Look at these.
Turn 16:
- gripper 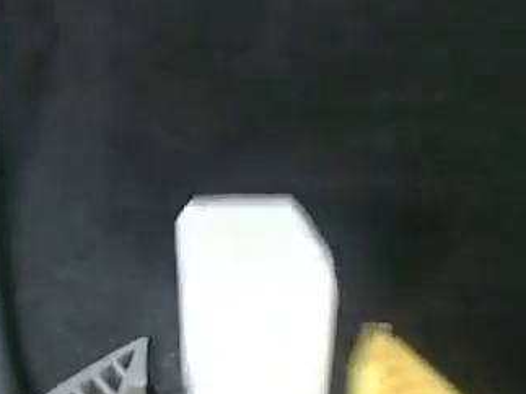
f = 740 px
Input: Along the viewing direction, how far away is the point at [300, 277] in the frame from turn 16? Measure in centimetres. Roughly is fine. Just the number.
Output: 10
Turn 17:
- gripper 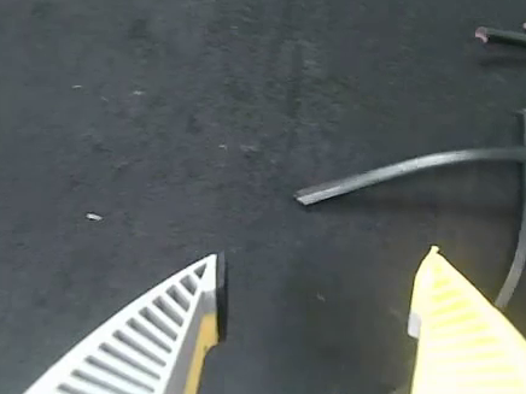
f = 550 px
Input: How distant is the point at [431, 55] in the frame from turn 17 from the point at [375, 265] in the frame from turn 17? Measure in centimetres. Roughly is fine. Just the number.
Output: 9
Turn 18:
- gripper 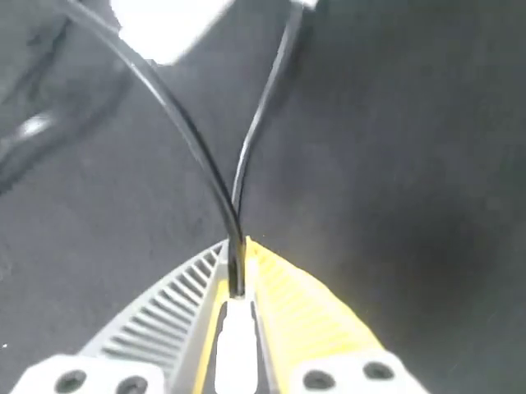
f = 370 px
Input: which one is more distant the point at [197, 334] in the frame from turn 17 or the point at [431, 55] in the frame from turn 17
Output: point at [431, 55] in the frame from turn 17
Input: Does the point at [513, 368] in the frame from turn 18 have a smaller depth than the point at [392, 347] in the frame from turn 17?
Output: No
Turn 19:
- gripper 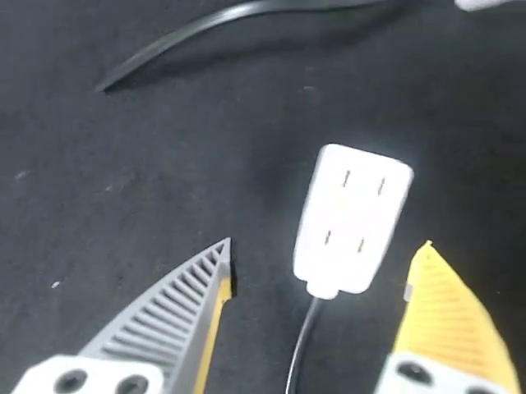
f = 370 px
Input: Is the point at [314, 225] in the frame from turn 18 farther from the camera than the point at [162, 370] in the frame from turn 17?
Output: Yes
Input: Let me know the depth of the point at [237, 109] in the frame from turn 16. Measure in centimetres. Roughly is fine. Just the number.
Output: 13
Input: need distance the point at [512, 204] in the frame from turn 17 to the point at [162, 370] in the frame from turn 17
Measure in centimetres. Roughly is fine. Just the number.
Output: 15
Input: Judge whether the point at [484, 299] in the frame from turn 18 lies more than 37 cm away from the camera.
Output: No
